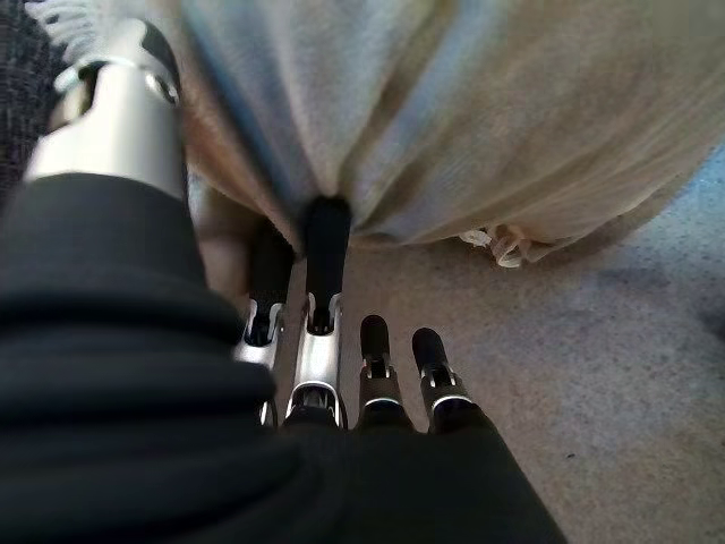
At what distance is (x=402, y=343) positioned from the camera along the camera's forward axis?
0.365m

